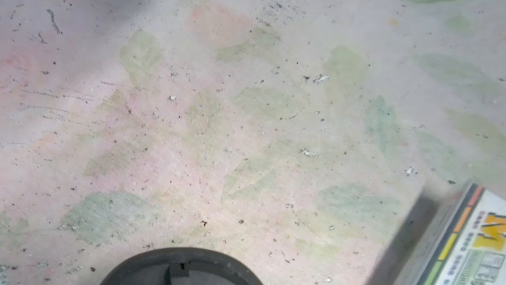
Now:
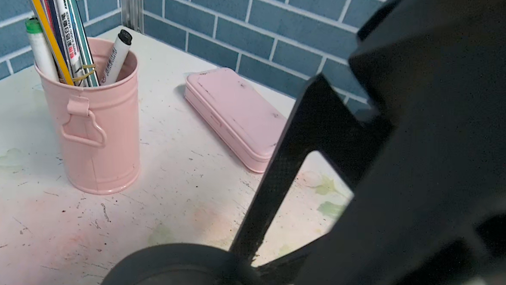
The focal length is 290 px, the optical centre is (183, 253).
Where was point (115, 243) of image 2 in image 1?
[70, 62]
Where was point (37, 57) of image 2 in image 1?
out of view
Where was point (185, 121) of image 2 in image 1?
out of view
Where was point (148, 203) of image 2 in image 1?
[120, 3]
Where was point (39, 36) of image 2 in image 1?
out of view
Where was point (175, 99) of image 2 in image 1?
out of view
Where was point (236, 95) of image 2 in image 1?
out of view
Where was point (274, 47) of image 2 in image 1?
out of view
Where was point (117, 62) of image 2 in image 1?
out of view
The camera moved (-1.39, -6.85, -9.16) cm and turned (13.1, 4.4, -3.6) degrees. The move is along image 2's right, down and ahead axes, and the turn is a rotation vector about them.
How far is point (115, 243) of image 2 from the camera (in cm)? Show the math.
Same point in image 1: (70, 62)
Lens distortion: small, but non-square pixels can throw off triangulation
Depth by eye ≈ 30.0 cm
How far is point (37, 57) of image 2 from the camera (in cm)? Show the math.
Same point in image 1: out of view, so can't triangulate
Depth by eye ≈ 24.4 cm
